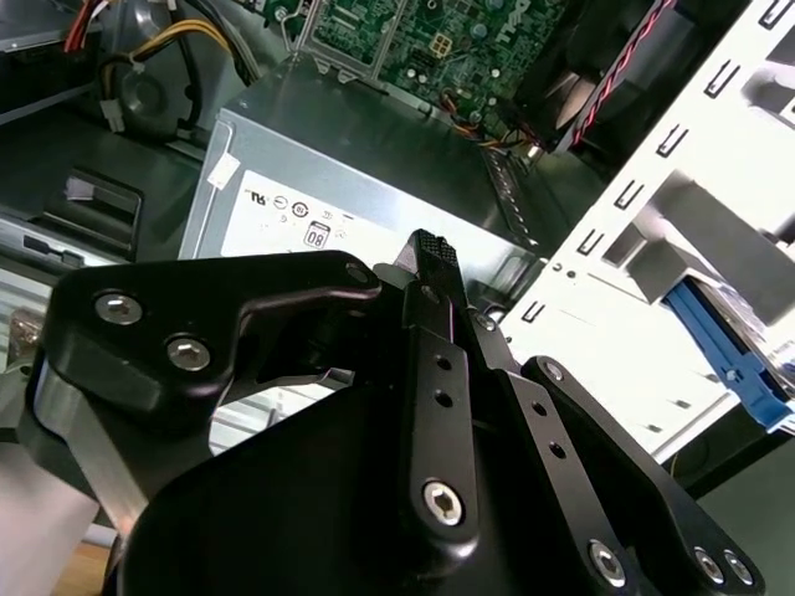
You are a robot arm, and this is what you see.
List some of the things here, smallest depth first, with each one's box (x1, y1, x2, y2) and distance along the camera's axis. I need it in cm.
red black twisted cable: [571, 0, 676, 145]; 14.9 cm
silver power supply unit: [180, 60, 537, 296]; 18.9 cm
yellow black cable: [101, 19, 231, 99]; 24.8 cm
green circuit board: [312, 0, 568, 137]; 29.1 cm

